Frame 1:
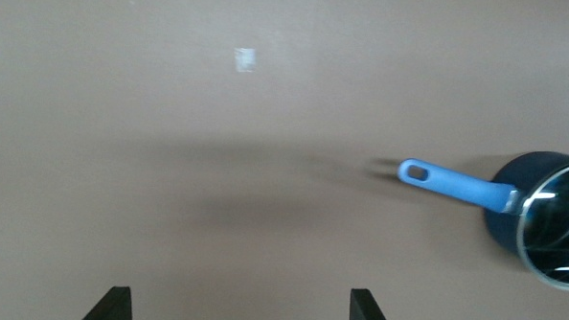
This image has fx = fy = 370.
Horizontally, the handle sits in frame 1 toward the right.
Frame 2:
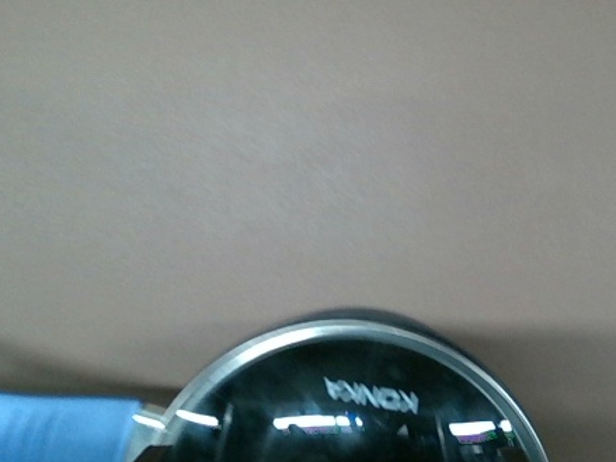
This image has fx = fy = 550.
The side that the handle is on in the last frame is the left.
